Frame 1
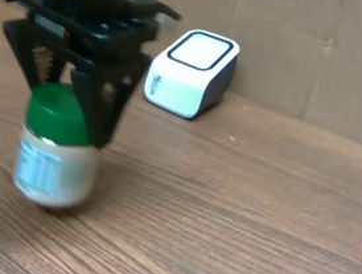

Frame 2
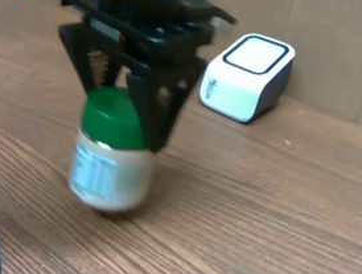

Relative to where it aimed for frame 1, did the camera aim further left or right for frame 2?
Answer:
left
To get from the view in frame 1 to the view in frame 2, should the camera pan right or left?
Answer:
left
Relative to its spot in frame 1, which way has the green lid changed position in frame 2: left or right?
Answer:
right
